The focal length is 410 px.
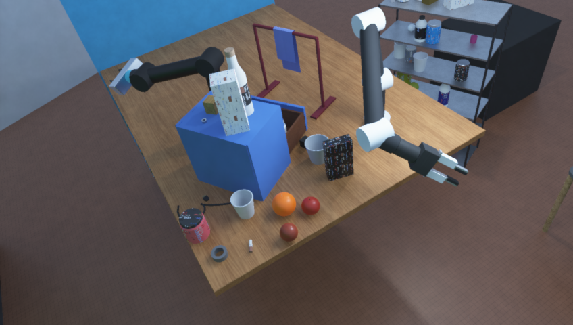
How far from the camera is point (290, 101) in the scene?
72.46 inches

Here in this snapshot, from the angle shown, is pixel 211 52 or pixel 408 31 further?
pixel 408 31

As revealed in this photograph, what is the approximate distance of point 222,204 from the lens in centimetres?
145.0

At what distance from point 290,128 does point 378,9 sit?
51.4cm

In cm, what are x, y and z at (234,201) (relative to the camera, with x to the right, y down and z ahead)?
(-17.4, 13.1, 138.4)

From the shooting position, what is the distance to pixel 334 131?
165.1 cm

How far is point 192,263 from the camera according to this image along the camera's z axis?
2350 millimetres

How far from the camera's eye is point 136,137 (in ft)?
5.95

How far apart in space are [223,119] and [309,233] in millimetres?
452

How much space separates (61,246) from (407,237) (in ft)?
6.94

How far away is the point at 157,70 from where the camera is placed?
5.085 feet

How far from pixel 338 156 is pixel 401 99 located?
524 millimetres

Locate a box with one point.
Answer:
(229, 101)

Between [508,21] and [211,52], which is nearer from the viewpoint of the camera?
[211,52]

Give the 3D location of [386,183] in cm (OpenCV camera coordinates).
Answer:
(34.5, 7.4, 141.8)

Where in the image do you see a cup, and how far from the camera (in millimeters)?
[242,200], 1408 millimeters

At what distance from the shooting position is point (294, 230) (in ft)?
4.17

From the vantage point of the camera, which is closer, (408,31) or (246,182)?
(246,182)

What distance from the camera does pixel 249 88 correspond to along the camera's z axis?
1961 mm
